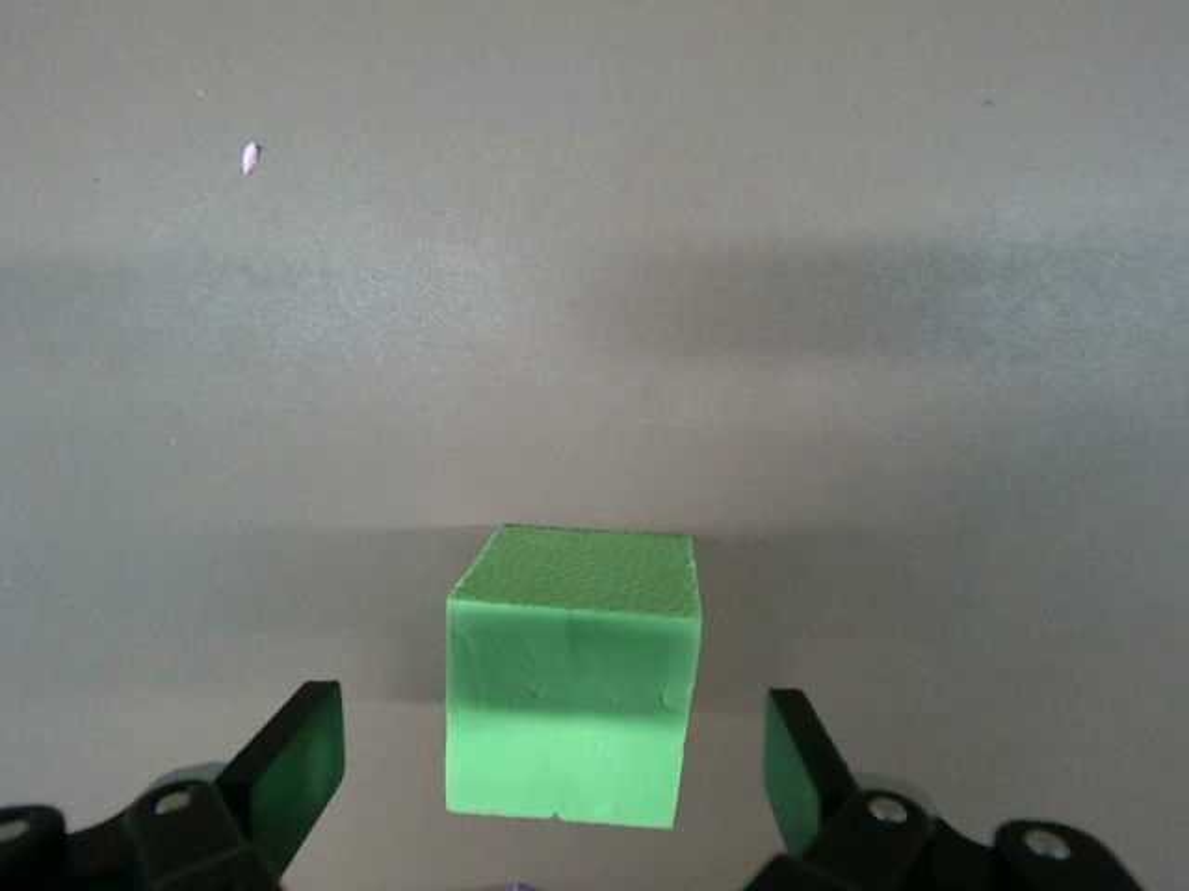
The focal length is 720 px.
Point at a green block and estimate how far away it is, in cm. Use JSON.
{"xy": [576, 626], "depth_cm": 17.2}
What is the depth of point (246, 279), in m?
0.22
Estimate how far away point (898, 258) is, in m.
0.21
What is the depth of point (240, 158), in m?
0.21
